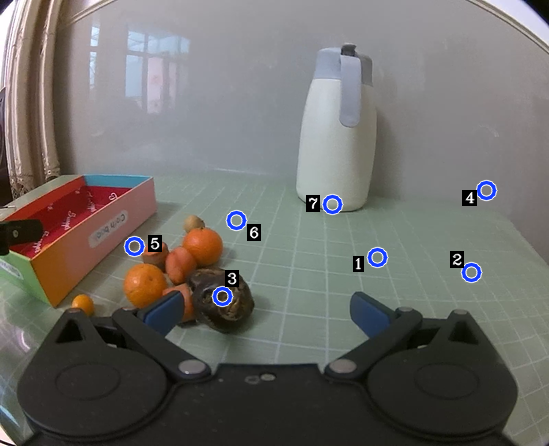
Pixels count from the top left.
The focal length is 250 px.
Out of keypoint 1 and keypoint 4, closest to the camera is keypoint 1.
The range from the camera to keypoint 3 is 0.182 m.
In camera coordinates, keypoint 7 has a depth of 0.409 m.
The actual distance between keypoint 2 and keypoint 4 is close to 0.336 m.
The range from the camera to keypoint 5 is 0.297 m.
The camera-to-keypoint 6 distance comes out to 0.373 m.
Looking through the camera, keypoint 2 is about 0.269 m away.
